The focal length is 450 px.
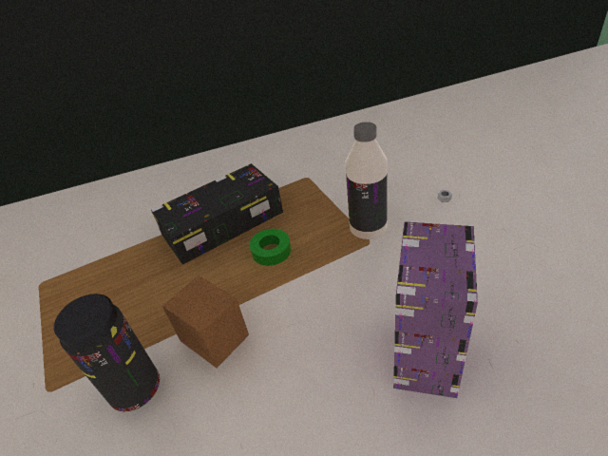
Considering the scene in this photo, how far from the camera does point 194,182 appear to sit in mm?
865

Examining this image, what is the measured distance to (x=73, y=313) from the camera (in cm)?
45.5

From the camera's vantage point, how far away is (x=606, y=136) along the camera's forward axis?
2.690 ft

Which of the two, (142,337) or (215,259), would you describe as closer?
(142,337)

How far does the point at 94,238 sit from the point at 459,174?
2.093 ft

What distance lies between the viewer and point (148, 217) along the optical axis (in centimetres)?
80.2

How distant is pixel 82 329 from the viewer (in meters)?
0.439

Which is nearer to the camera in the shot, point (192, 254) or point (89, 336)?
point (89, 336)

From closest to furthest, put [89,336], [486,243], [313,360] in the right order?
[89,336] < [313,360] < [486,243]

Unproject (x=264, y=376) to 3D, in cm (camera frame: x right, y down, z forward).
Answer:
(-4.7, 17.7, 54.1)

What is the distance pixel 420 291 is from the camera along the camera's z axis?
0.400 metres

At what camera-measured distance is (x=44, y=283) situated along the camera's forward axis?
2.310 feet

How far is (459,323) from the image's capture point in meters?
0.408

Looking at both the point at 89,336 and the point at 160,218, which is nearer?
the point at 89,336

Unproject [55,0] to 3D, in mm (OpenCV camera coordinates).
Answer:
(-494, -453, 902)

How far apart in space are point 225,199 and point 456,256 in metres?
0.401

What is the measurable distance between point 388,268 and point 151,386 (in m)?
0.344

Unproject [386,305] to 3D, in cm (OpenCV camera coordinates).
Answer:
(10.8, 10.2, 59.7)

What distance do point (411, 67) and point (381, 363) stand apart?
950 millimetres

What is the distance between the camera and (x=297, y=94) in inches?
46.72

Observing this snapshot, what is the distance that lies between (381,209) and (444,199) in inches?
5.39

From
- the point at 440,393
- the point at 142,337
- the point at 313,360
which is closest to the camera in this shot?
the point at 440,393

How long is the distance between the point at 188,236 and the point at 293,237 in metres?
0.160
